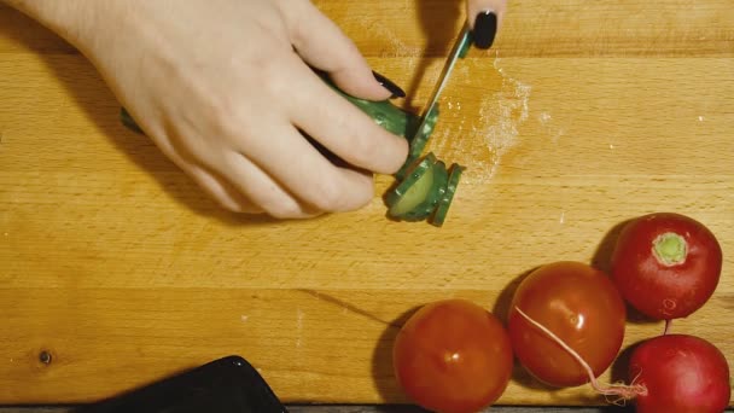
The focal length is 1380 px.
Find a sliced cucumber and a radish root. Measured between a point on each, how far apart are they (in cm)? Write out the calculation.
Sliced cucumber: pixel (419, 140), depth ≈ 63.4 cm
Radish root: pixel (601, 389), depth ≈ 61.7 cm
Offset in the image plane ≈ 13.8 cm
Depth offset = 63.4 - 61.7 = 1.7 cm
Distance = √(offset in the image plane² + depth offset²) = √(13.8² + 1.7²) = 13.9 cm
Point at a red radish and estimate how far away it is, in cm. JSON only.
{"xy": [666, 265], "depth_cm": 61.9}
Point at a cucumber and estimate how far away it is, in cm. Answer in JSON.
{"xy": [447, 196], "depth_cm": 64.5}
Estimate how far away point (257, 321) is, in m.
0.660
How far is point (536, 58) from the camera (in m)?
0.652
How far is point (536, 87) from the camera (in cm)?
65.3
